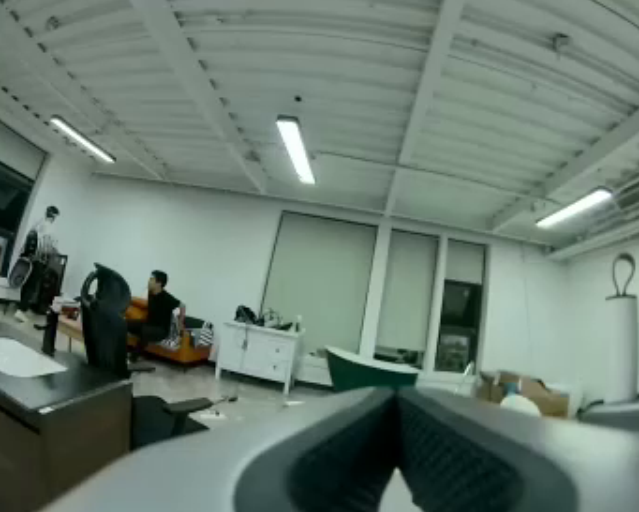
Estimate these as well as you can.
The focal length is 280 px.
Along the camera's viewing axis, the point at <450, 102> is 180.4 cm out.
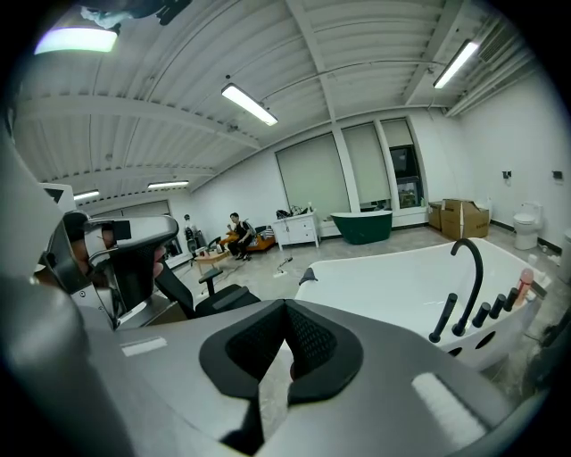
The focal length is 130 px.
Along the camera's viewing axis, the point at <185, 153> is 223.0 cm out.
